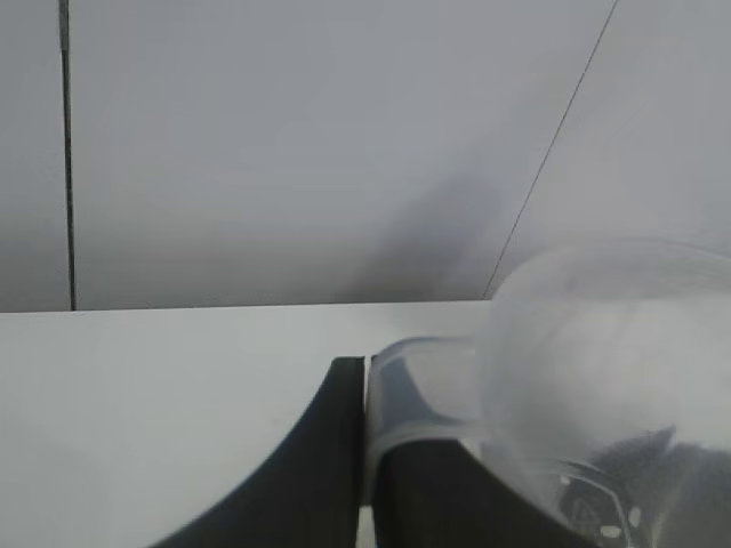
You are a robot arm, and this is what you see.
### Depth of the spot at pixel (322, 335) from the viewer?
Around 455 mm.

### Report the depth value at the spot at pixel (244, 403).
The depth is 376 mm.

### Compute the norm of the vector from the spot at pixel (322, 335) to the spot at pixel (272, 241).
Estimated: 113 mm.

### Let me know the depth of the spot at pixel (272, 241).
Its depth is about 523 mm.

